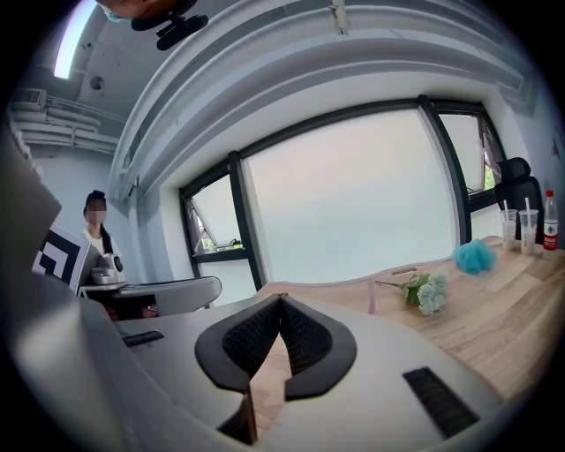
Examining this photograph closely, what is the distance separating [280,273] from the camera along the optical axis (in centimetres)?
104.3

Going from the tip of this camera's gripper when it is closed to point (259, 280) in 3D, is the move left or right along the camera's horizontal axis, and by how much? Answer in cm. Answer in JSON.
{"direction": "left", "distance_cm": 18.5}

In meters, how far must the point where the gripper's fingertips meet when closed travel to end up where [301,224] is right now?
0.85

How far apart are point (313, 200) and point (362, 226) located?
1.215 ft

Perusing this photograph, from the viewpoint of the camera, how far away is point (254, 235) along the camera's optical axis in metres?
1.05

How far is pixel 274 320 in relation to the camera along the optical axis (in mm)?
94

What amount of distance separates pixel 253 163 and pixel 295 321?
1172 mm

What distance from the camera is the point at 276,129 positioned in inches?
34.64

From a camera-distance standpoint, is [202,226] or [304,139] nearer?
[304,139]

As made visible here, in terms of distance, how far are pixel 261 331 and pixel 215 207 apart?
1379 millimetres

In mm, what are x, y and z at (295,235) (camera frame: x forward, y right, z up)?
(971, 87, -80)

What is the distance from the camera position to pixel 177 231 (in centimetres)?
125.3

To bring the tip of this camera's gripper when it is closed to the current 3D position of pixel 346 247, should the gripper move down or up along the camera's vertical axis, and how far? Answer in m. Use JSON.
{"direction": "down", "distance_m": 0.105}

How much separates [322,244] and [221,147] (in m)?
1.08

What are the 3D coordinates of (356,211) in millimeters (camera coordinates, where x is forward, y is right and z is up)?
(811, 479, 85)

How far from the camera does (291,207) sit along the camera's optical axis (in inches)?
38.08

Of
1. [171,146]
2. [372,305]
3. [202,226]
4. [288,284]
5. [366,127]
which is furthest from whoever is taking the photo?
[202,226]

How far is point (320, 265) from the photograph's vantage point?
91.9 centimetres

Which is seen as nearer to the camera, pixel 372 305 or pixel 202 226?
pixel 372 305

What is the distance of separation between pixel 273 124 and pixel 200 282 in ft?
3.38

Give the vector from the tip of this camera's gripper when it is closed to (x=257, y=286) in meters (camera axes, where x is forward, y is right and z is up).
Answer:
(0.897, -0.203, -0.447)

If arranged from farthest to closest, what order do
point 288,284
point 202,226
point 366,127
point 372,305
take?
point 202,226
point 366,127
point 288,284
point 372,305

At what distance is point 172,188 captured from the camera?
125.6cm

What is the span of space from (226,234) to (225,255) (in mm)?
228

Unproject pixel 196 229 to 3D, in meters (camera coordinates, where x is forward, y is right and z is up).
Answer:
(1.432, -1.044, -0.067)

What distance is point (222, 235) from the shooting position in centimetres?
130.3

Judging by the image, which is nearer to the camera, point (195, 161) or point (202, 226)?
point (195, 161)
